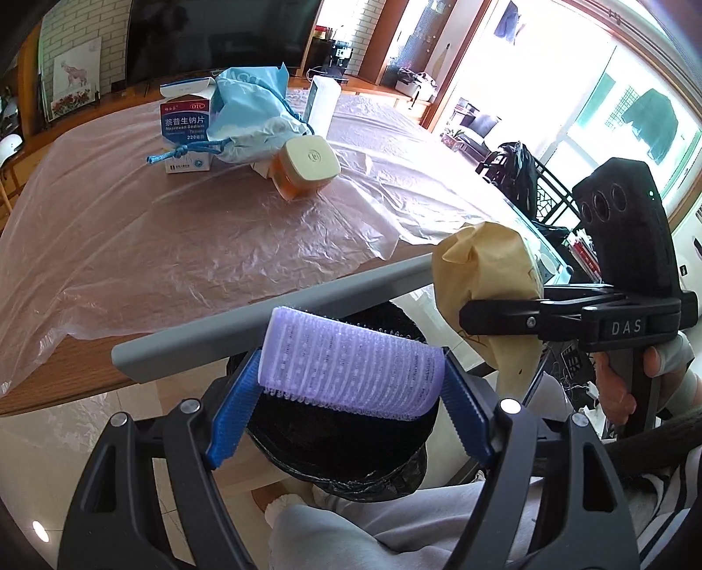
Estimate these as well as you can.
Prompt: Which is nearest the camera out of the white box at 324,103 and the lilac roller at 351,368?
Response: the lilac roller

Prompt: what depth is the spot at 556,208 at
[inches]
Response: ~65.1 inches

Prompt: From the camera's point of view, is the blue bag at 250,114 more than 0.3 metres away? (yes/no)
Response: no

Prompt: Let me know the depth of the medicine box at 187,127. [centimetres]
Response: ~17.2 centimetres

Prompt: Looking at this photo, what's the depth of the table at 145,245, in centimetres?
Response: ~14.2 centimetres

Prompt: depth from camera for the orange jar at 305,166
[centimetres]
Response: ~19.4 centimetres

